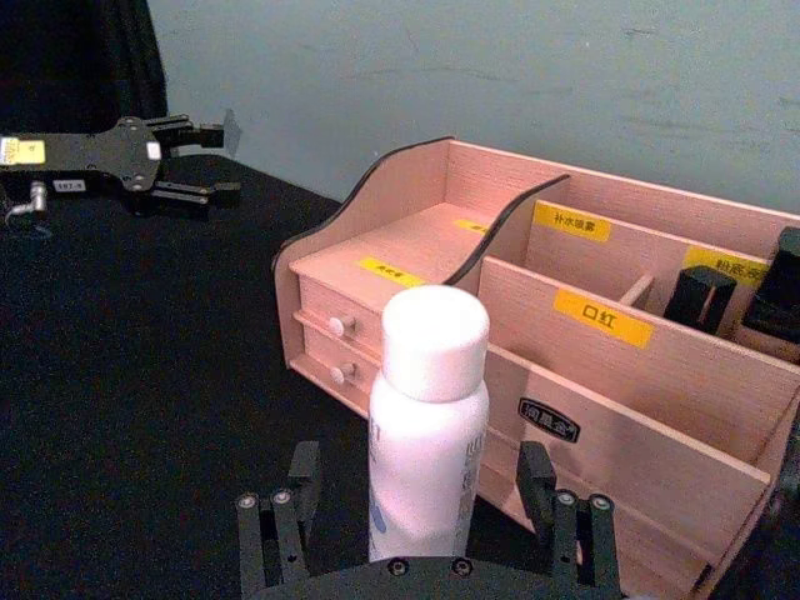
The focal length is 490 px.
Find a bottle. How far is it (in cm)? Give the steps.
Location: (429, 400)
Opposite edges: (369, 423), (486, 423)
Span in the image = 486 - 369 = 117 px
Real span ≈ 4.1 cm
Distance = focal length * real span / span in the image = 490 * 4.1 / 117 = 17.2 cm
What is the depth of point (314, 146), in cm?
67.8
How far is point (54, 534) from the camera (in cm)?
24.7
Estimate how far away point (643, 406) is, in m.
0.258
